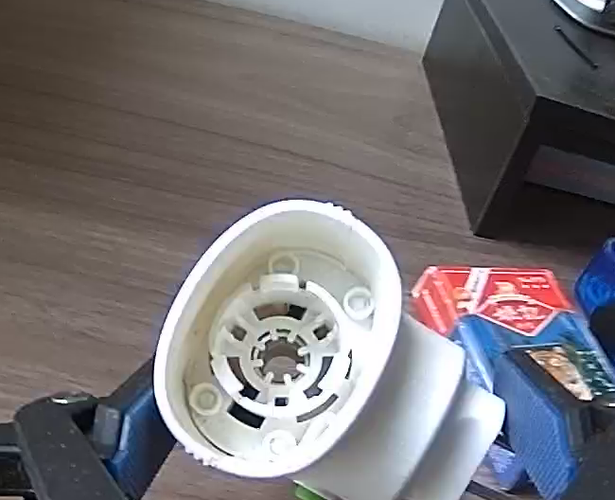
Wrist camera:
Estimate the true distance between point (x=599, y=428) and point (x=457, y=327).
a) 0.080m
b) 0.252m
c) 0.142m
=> c
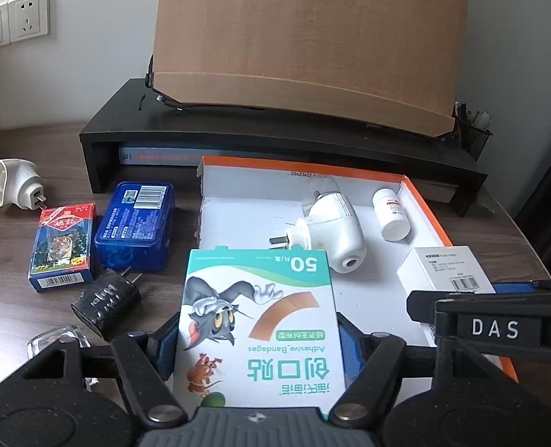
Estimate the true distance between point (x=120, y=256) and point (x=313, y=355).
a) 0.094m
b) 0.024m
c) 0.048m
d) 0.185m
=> d
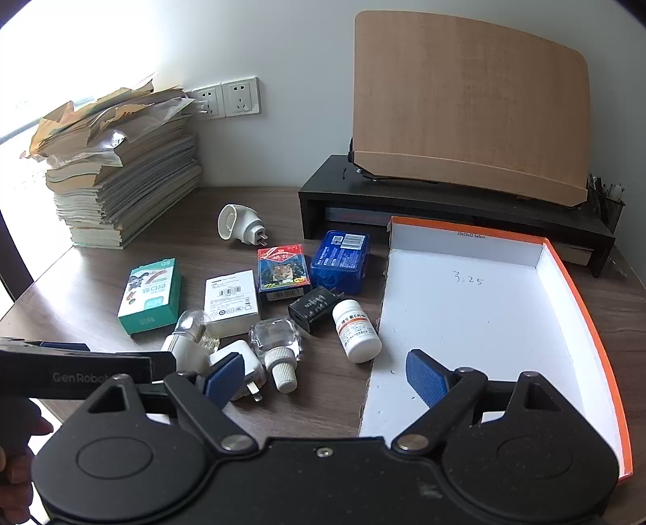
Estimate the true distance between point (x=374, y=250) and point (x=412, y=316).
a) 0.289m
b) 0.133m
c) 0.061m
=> b
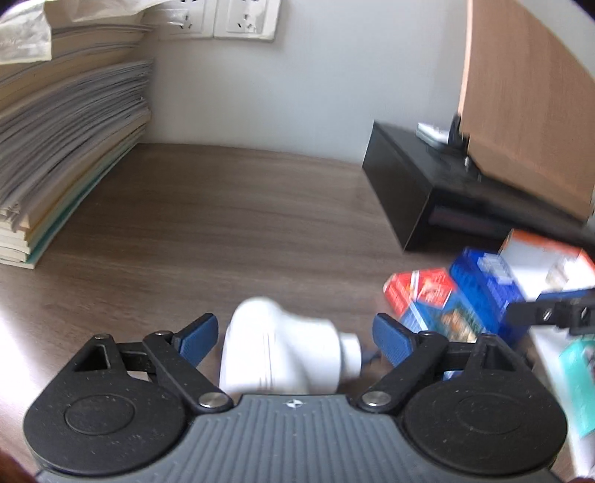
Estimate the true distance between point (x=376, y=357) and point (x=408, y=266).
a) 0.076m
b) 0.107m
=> b
